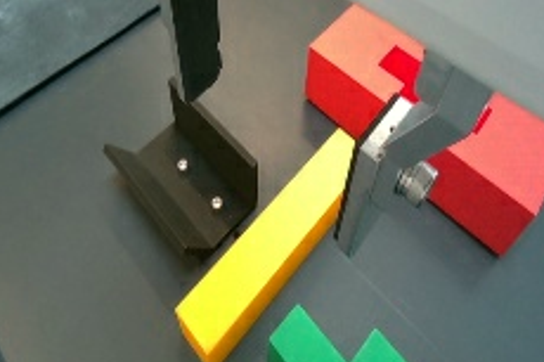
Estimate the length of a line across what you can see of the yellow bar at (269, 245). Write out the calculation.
True span: about 5.0 cm
Endpoints: (250, 229), (297, 268)
Span in pixels = sqrt((297 - 250)^2 + (268 - 229)^2) = 61 px
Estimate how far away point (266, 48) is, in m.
0.461
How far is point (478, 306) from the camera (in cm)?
31.5
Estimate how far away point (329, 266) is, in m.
0.332
